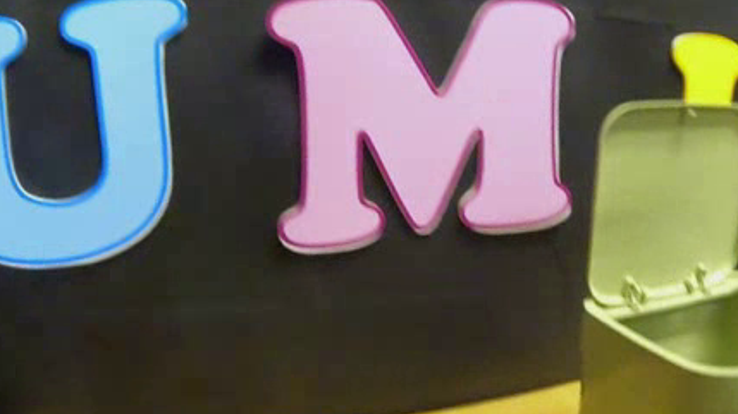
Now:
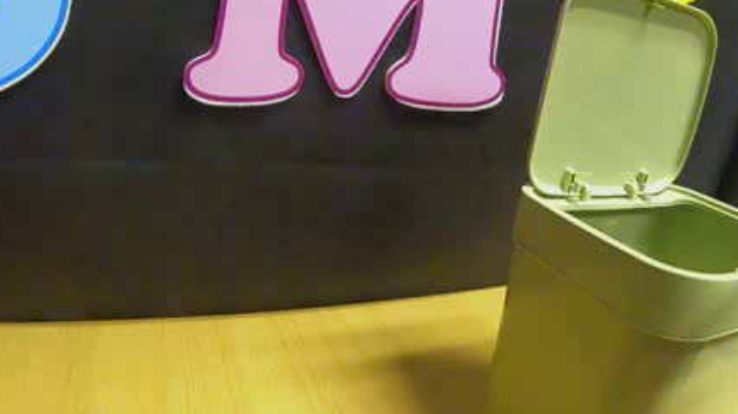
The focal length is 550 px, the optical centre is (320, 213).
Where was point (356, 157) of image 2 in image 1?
[439, 282]
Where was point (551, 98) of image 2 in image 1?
[600, 216]
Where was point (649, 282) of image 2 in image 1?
[683, 380]
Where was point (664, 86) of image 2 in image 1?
[711, 183]
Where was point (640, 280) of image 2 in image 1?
[676, 378]
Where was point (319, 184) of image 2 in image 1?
[410, 306]
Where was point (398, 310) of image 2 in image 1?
[494, 409]
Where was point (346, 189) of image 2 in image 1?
[435, 309]
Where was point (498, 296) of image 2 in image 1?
[576, 389]
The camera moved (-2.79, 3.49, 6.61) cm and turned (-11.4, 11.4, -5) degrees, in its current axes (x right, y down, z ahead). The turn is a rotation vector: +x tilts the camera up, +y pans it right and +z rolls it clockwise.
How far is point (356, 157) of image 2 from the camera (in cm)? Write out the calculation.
Match in image 1: (439, 282)
Lens distortion: too large to triangulate
Estimated depth ≈ 58.2 cm
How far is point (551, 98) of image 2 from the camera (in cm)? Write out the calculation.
Match in image 1: (600, 216)
Lens distortion: too large to triangulate
Estimated depth ≈ 40.0 cm
